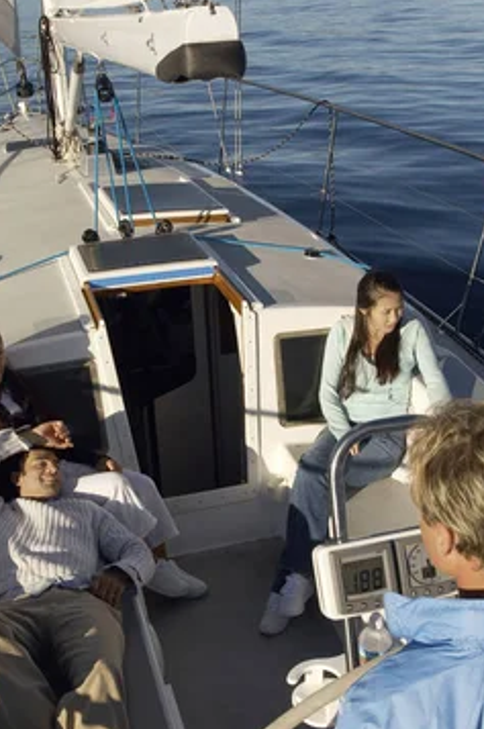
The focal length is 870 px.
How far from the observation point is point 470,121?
14.2 meters

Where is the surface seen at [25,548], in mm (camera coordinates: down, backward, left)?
(629, -2912, 742)

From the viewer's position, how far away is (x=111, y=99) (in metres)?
5.14

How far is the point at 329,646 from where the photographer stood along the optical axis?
3.51 metres

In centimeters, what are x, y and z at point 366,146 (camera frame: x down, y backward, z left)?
(-342, -1408, -197)

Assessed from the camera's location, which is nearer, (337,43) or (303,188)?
(303,188)

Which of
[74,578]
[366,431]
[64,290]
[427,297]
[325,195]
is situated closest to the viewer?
[366,431]

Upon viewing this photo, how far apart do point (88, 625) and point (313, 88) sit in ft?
51.2

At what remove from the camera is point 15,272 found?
4731 mm

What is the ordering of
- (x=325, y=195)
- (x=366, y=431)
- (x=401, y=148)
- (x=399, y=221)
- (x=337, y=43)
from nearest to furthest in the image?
(x=366, y=431) → (x=325, y=195) → (x=399, y=221) → (x=401, y=148) → (x=337, y=43)

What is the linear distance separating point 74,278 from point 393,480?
1918 millimetres

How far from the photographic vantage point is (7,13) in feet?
25.4

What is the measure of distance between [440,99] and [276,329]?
43.1 feet

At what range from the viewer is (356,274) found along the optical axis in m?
4.61

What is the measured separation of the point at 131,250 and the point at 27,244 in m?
1.10

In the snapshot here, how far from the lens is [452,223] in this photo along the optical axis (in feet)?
35.1

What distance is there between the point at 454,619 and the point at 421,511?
15 cm

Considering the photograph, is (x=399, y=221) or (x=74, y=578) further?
(x=399, y=221)

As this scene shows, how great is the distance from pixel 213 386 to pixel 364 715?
12.9 feet

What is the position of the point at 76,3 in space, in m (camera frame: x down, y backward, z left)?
(-2.08, -5.24, 0.96)

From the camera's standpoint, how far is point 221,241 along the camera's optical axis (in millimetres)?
5006

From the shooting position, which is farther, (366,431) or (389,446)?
(389,446)

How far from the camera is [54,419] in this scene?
11.5ft
